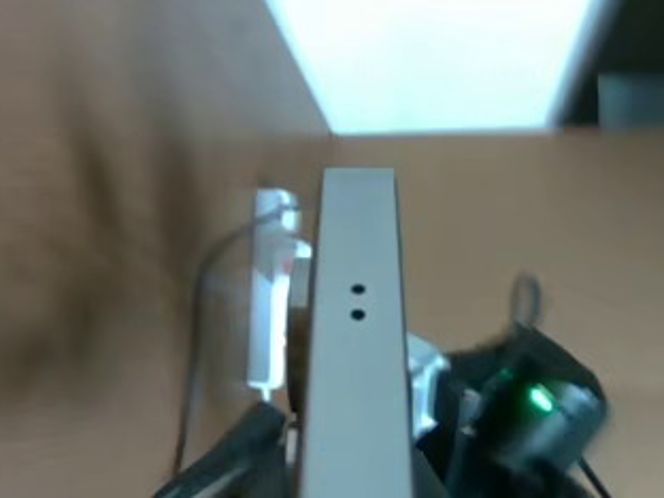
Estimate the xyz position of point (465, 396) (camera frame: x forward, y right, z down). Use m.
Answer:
(0.367, 0.071, 0.079)

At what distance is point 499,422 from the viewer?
0.362 m

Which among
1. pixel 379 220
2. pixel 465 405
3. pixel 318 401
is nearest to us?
pixel 318 401

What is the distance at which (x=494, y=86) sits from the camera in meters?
1.013

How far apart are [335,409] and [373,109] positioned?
3.474 ft

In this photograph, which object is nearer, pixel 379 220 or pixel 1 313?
pixel 379 220

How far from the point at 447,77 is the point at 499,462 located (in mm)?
719

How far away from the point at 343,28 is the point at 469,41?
16.4 centimetres

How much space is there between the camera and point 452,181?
116.3cm

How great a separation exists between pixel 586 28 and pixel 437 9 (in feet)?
0.659

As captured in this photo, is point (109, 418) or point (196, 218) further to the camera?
point (196, 218)

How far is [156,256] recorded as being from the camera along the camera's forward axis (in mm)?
493

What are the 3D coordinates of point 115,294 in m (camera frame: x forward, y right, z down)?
(0.432, -0.132, 0.028)

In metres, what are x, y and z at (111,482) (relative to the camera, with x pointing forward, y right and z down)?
(0.430, -0.134, 0.142)

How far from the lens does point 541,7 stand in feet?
2.591

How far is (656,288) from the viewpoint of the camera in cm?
105.8

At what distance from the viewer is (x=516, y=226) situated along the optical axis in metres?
1.125

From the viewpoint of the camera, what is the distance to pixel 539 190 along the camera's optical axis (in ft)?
3.705

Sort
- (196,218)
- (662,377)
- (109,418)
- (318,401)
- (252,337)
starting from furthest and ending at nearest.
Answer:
(662,377)
(252,337)
(196,218)
(109,418)
(318,401)

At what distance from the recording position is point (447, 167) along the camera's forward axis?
117.0 centimetres

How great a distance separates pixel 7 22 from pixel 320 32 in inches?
22.65

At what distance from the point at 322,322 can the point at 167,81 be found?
451mm

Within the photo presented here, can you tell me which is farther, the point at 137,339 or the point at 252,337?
the point at 252,337
